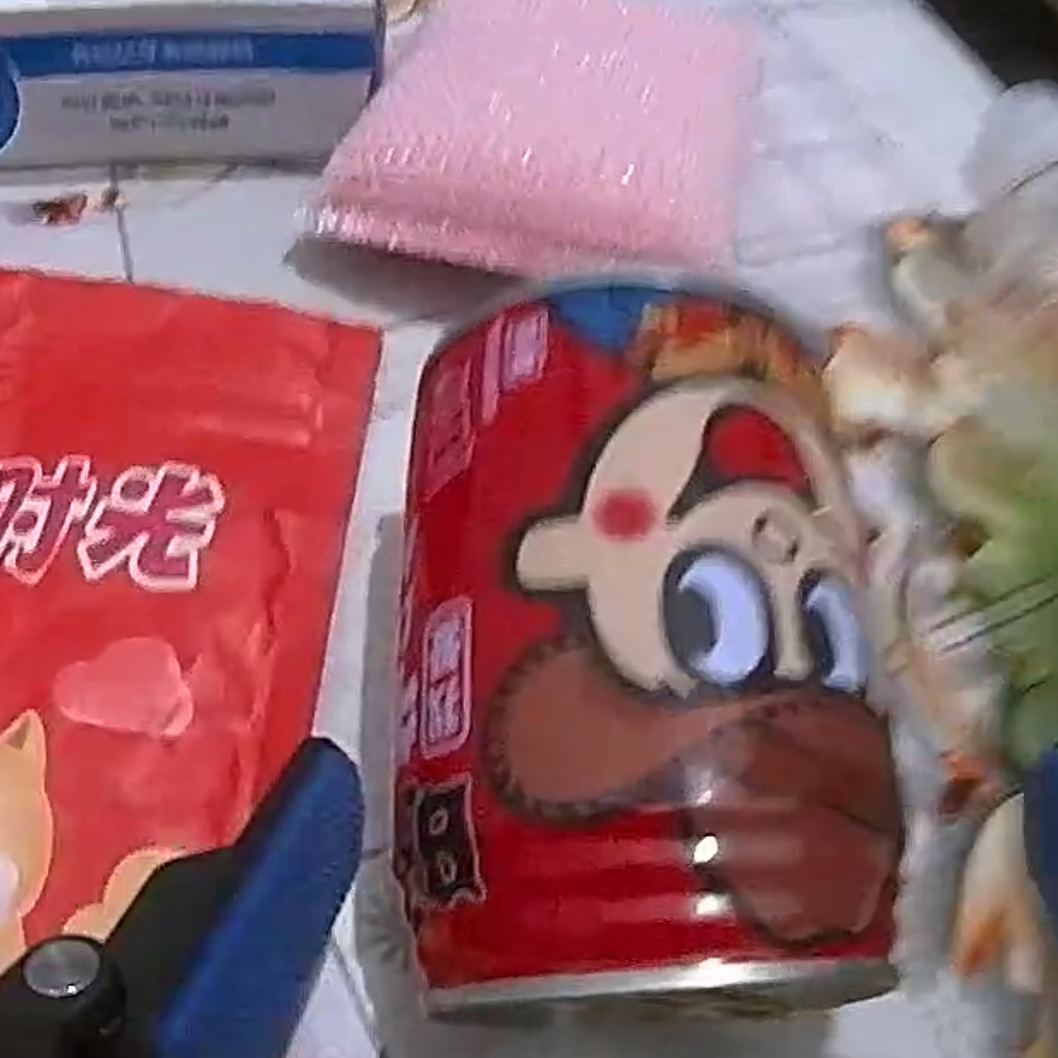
Of right or left, which half of the picture lacks the blue toothpaste box located at (x=208, y=38)? right
To push the red snack bag located at (x=26, y=541) out of the shot without it ever being centred, should the camera turn left or right? right
For the slowest grab of the red snack bag located at (x=26, y=541), should the gripper parked at the left or right edge of the picture be used? right
